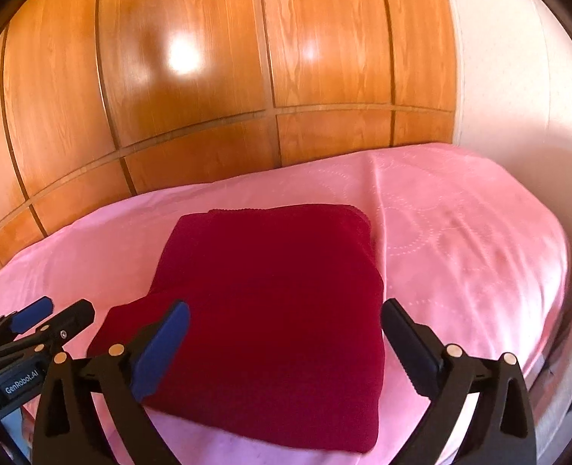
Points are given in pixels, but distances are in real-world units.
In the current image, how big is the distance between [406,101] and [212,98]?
1.970 ft

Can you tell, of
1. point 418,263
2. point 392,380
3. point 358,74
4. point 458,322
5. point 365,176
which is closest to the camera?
point 392,380

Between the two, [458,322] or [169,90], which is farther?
[169,90]

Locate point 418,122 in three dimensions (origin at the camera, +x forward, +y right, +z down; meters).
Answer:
(0.656, 0.462, -0.384)

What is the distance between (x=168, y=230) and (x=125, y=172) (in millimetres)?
323

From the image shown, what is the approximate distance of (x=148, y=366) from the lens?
6.4cm

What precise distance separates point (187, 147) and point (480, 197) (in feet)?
2.241

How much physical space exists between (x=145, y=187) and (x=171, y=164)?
0.319 feet

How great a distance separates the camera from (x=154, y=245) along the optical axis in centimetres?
31.3

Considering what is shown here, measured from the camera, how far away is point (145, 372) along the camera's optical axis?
0.061 metres

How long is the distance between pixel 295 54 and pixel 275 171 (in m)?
0.332

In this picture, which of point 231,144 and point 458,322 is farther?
point 231,144

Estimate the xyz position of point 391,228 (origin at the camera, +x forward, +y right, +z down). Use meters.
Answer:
(0.298, 0.144, -0.006)

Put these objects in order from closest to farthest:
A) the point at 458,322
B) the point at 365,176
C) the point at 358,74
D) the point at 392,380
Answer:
1. the point at 392,380
2. the point at 458,322
3. the point at 365,176
4. the point at 358,74

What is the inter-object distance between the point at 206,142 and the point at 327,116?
0.334m

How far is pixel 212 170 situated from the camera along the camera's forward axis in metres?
0.579

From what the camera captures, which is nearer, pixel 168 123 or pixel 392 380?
pixel 392 380

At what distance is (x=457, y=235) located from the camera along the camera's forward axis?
0.884ft

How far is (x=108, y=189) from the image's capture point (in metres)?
0.507

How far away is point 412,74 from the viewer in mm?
571

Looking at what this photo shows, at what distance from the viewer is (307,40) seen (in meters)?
0.470

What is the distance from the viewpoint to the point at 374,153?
1.770ft

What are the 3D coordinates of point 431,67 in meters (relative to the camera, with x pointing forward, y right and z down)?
(0.567, 0.529, -0.600)
